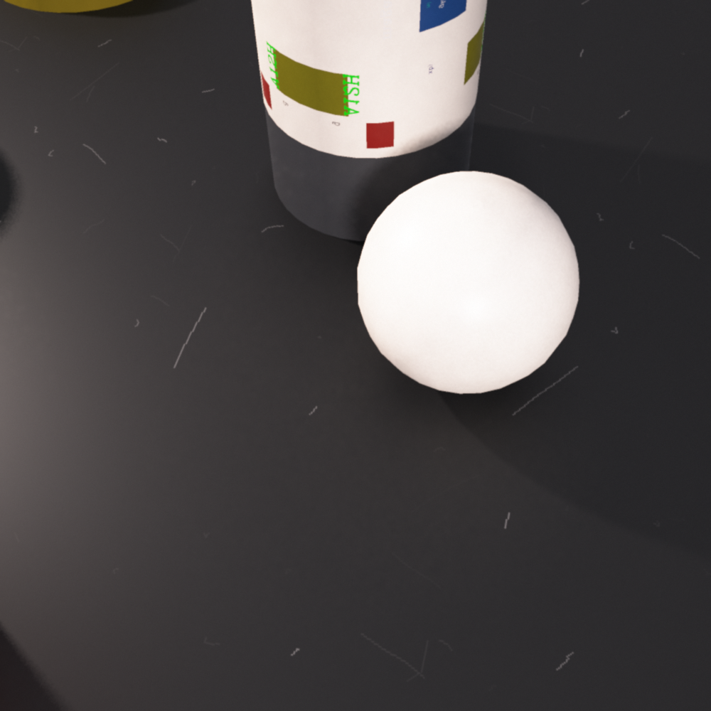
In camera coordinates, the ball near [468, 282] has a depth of 0.245 metres.
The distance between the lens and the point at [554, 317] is 0.256 metres.
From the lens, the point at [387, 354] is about 0.272 metres away.
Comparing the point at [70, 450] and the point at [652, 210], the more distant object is the point at [652, 210].
